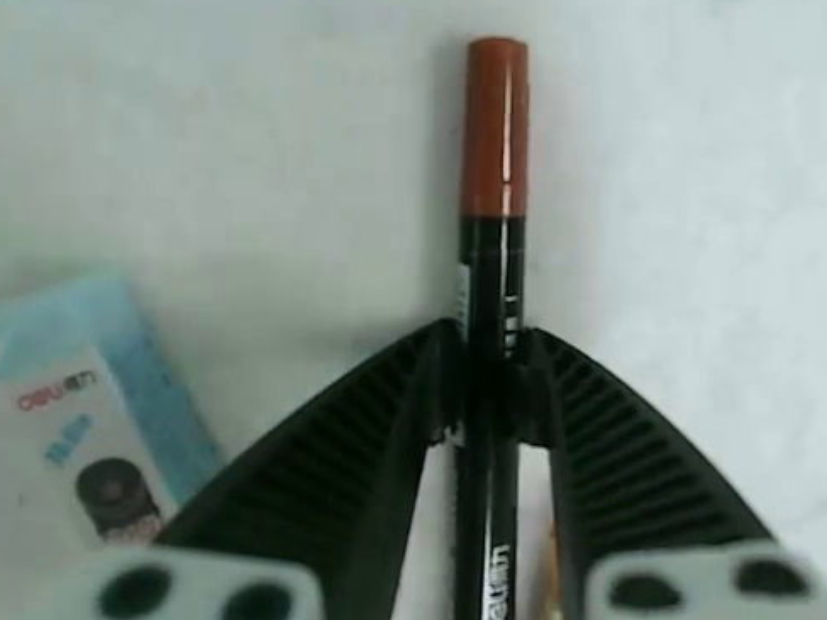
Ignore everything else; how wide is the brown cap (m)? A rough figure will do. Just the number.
0.01
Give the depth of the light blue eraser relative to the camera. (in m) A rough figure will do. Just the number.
0.12
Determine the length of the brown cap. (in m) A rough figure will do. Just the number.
0.03
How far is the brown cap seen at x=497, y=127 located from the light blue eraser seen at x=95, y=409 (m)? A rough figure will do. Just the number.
0.08
